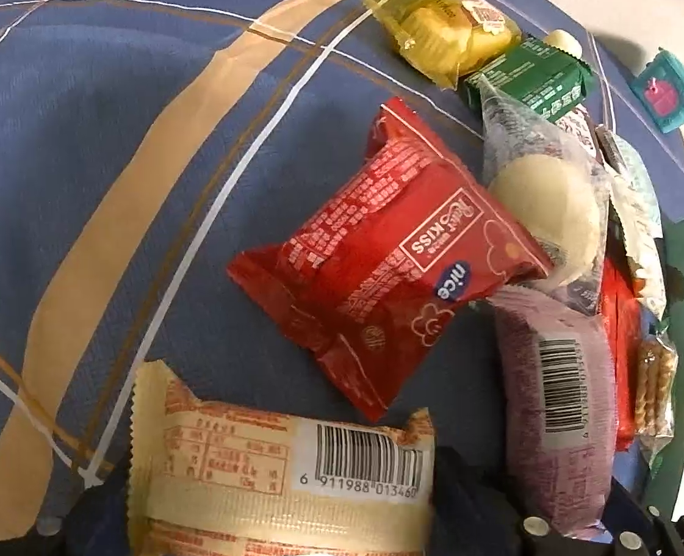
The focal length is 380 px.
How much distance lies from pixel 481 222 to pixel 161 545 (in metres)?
0.119

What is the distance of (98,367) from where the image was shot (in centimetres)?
10.4

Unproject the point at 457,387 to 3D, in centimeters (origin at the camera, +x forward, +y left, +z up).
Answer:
(13.3, -4.4, -4.0)

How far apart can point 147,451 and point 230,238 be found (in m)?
0.078

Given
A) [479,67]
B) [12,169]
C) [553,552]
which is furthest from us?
[479,67]

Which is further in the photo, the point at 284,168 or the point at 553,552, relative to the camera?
the point at 284,168

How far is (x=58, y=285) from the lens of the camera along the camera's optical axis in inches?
4.28

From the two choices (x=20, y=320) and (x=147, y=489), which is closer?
(x=147, y=489)

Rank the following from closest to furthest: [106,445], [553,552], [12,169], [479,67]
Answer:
1. [553,552]
2. [106,445]
3. [12,169]
4. [479,67]

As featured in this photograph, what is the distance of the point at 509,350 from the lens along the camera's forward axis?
0.417 feet

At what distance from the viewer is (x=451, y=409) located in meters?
0.130

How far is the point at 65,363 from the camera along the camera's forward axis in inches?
3.99

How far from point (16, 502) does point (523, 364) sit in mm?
193

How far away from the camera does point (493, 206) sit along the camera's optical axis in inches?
4.22

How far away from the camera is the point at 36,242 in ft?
0.364

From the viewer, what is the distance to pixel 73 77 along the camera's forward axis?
13.8cm

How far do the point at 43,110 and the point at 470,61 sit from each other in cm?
21.5

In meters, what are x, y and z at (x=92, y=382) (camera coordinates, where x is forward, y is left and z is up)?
(0.102, 0.084, -0.032)

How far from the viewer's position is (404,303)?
99 mm

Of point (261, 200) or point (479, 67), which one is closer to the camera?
point (261, 200)

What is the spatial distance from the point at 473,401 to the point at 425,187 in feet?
0.273

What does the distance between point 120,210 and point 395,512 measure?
0.138 metres

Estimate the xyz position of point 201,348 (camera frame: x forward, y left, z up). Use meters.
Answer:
(0.116, 0.046, -0.023)
